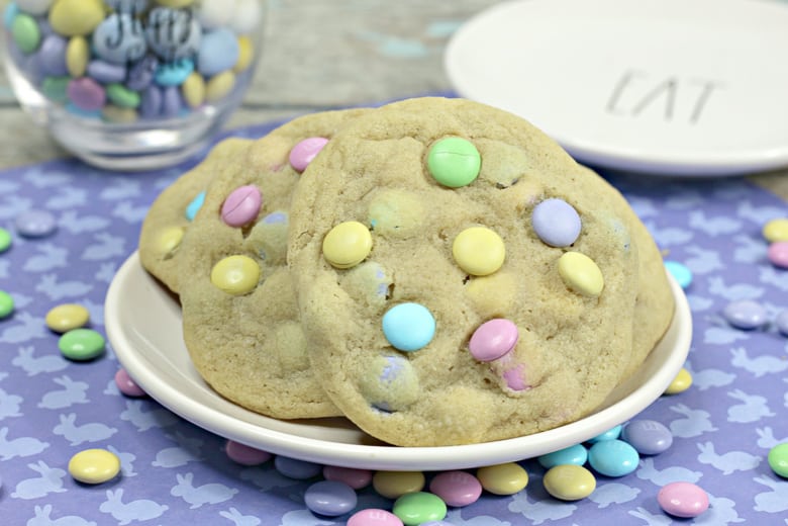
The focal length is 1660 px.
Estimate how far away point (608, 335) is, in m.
0.420
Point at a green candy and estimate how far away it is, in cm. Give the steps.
Location: (454, 162)
Edge pixels: (427, 155), (480, 169)
Apparent size = sqrt((480 - 427)^2 + (169 - 155)^2) = 55 px
Actual size ≈ 1.4 cm
Depth = focal length * actual size / apparent size = 1660 * 1.4 / 55 = 42.3 cm
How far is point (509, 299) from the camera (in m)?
0.412
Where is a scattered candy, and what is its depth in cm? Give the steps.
Location: (683, 500)
Edge pixels: (657, 496), (707, 503)
Apparent size = sqrt((707 - 657)^2 + (503 - 496)^2) = 50 px
Actual size ≈ 1.3 cm
Depth = focal length * actual size / apparent size = 1660 * 1.3 / 50 = 43.2 cm
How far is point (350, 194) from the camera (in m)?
0.422
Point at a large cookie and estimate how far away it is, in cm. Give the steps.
Location: (467, 277)
Edge pixels: (294, 198), (646, 353)
Apparent size = sqrt((646 - 294)^2 + (353 - 198)^2) = 385 px
Actual size ≈ 9.7 cm
Depth = focal length * actual size / apparent size = 1660 * 9.7 / 385 = 41.8 cm
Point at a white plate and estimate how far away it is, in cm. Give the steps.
Location: (338, 439)
Edge pixels: (120, 362), (650, 403)
Apparent size = sqrt((650 - 120)^2 + (403 - 362)^2) = 532 px
Actual size ≈ 13.6 cm
Depth = focal length * actual size / apparent size = 1660 * 13.6 / 532 = 42.4 cm
